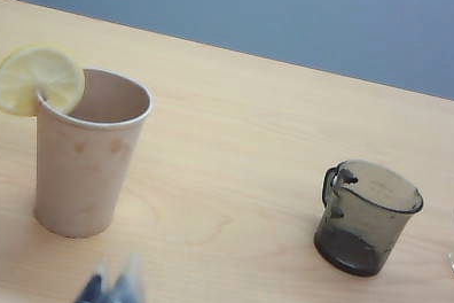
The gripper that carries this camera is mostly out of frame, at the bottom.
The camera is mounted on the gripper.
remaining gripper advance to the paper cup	18.1 cm
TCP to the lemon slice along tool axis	20.8 cm
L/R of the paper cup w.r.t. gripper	left
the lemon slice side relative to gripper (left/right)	left
